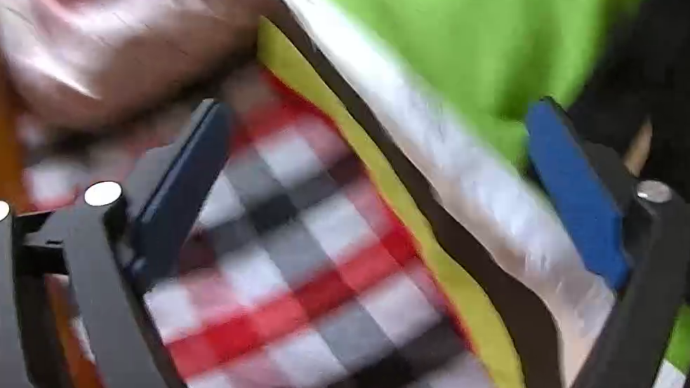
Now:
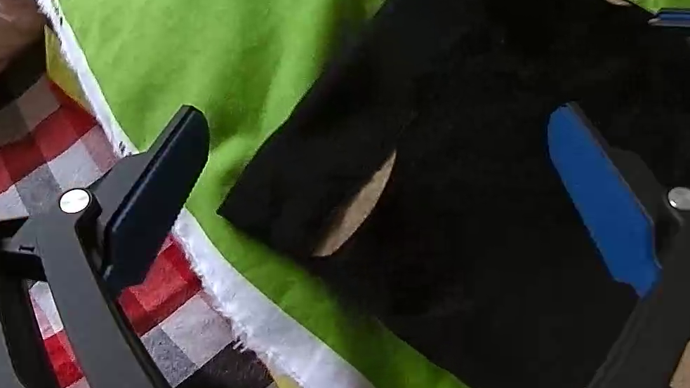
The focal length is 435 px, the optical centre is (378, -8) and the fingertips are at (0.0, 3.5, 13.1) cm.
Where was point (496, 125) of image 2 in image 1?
out of view
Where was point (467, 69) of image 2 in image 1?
out of view
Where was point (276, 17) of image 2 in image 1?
[552, 10]
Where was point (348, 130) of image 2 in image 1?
[620, 107]
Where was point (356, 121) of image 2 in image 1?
[628, 96]
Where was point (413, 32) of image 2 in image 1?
[665, 22]
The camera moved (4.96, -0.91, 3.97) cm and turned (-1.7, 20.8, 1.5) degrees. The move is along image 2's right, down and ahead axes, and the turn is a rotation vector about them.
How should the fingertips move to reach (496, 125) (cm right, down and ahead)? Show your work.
Match in image 1: out of view, so can't triangulate
Depth ≈ 13.8 cm
Right of the camera ≈ 4.0 cm
Down from the camera ≈ 4.5 cm
Offset = (right, down, depth) − fingertips = (4.0, 4.5, 13.8) − (0.0, 3.5, 13.1) = (4.0, 1.0, 0.7) cm
If I closed now, would that point be between the fingertips? maybe
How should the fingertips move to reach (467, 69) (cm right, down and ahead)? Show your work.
Match in image 1: out of view, so can't triangulate
Depth ≈ 15.0 cm
Right of the camera = (x − centre x) × depth / focal length = (467 − 378) × 15.0 / 435 = 3.1 cm
Down from the camera = (y − centre y) × depth / focal length = (69 − (-8)) × 15.0 / 435 = 2.7 cm
Offset = (right, down, depth) − fingertips = (3.1, 2.7, 15.0) − (0.0, 3.5, 13.1) = (3.1, -0.8, 1.9) cm
If I closed now, would that point be between the fingertips? no
